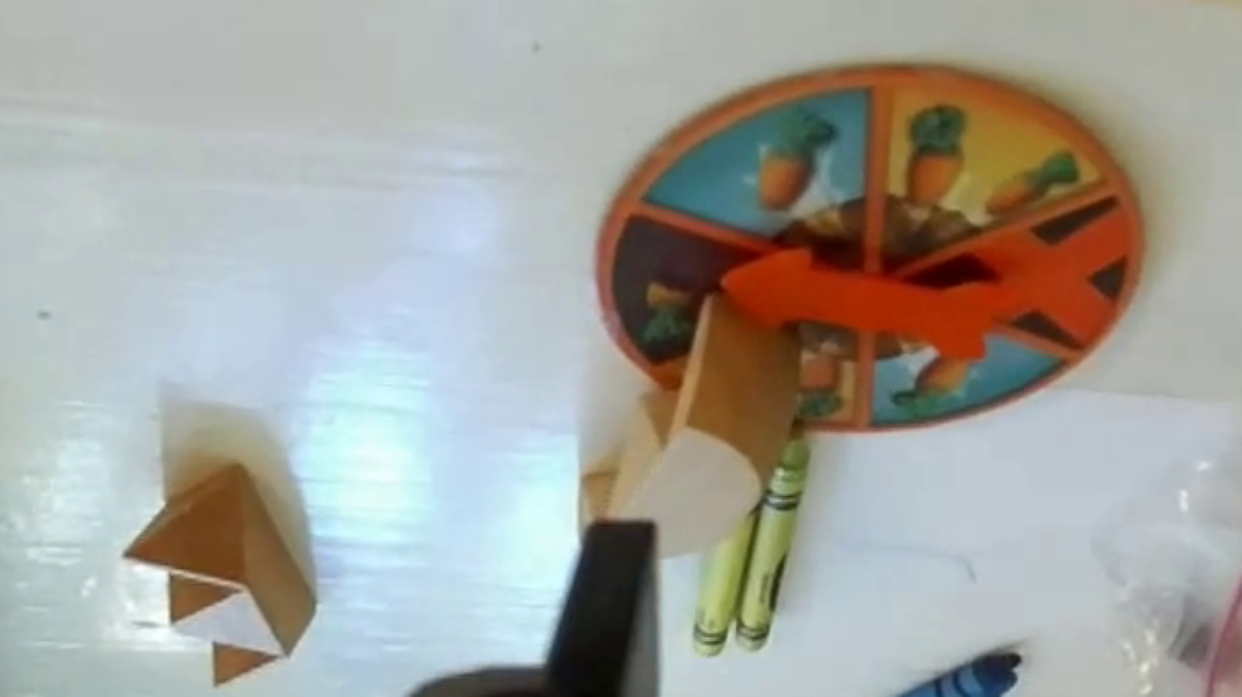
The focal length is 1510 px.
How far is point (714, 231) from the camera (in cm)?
25.6
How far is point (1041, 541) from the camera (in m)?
0.353
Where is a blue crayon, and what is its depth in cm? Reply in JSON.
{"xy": [975, 685], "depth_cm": 40.2}
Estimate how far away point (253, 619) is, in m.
0.320
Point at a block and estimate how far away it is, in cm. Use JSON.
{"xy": [208, 541], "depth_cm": 30.4}
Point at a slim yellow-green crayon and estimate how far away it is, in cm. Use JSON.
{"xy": [755, 603], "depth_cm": 35.3}
